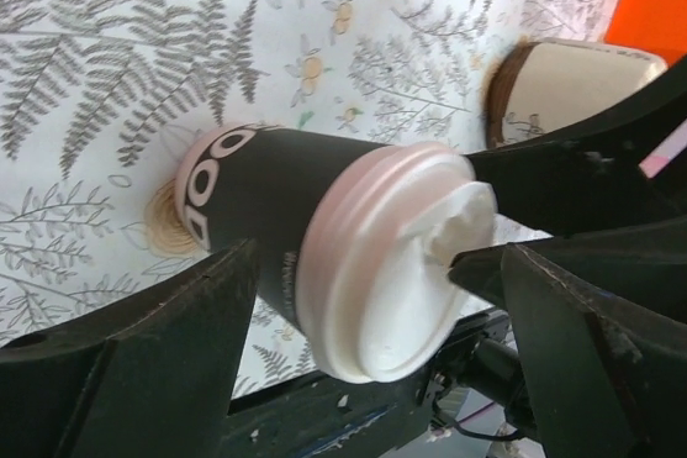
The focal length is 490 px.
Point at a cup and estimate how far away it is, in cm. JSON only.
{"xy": [360, 222], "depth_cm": 13.4}
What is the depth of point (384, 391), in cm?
43.7
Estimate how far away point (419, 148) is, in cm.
15.9
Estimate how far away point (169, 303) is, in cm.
9.3
